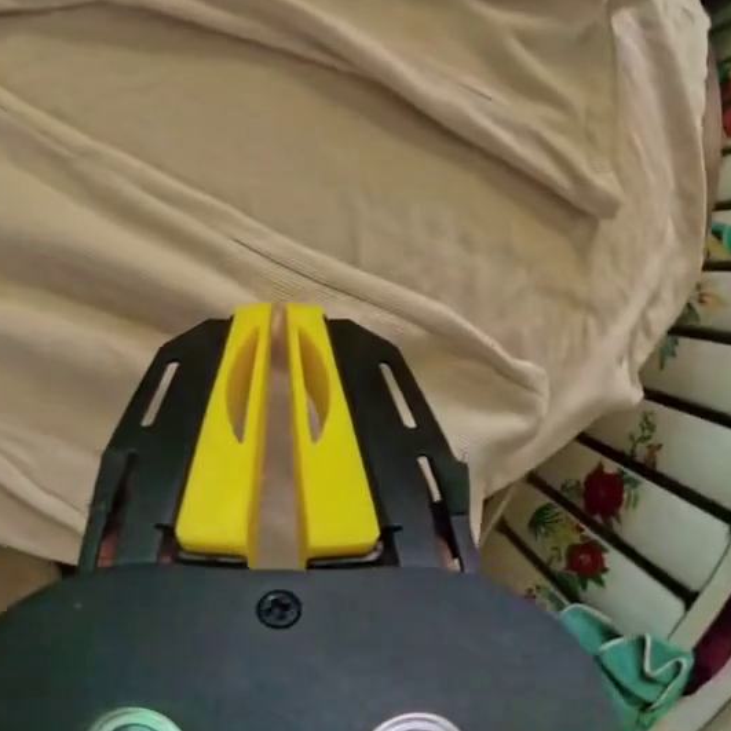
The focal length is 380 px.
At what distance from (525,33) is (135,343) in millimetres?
304

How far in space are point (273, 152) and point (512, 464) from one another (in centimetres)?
24.8

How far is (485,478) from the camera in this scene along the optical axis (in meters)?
0.254

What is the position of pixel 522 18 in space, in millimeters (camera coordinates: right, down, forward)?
(117, -211, 175)

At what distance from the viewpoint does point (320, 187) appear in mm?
184

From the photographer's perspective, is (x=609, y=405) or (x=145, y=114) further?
(x=609, y=405)

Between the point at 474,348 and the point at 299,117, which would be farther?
the point at 474,348

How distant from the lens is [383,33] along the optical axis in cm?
16.4

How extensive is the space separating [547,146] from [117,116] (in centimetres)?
25.2

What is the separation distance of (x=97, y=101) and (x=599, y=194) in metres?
0.309

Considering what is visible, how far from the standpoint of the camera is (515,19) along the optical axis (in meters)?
0.175

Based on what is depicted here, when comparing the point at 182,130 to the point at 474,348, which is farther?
the point at 474,348

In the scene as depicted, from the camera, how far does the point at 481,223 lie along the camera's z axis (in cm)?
21.3

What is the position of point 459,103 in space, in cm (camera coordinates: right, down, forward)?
(6.0, -14.1, 18.2)

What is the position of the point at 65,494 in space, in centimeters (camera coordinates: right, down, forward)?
(-17.9, 8.9, 18.4)

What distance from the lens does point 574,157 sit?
21.0cm

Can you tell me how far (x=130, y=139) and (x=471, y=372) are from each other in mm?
235

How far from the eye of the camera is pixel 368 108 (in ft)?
0.591

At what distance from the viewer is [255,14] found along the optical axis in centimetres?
14.0

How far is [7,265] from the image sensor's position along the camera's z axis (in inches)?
5.58

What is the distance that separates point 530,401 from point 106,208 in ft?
0.914
